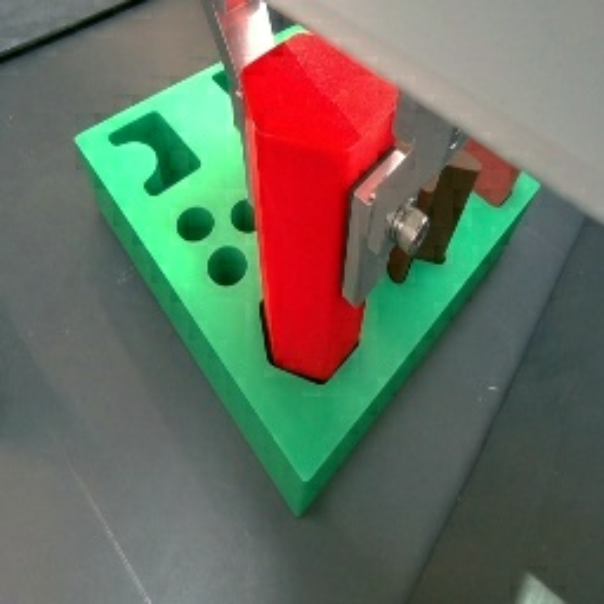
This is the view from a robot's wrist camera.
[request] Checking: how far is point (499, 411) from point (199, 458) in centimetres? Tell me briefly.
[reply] I'd say 17.8 cm.
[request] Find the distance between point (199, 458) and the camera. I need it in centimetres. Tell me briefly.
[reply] Point (199, 458) sits about 20.6 cm away.
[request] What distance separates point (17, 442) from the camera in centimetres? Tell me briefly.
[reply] I'd say 20.4 cm.
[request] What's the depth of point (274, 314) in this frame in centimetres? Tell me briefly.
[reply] Estimated at 16.8 cm.
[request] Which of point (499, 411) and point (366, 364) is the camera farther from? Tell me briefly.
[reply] Point (499, 411) is the farther one.
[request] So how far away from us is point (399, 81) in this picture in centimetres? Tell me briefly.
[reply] Looks like 7.4 cm.
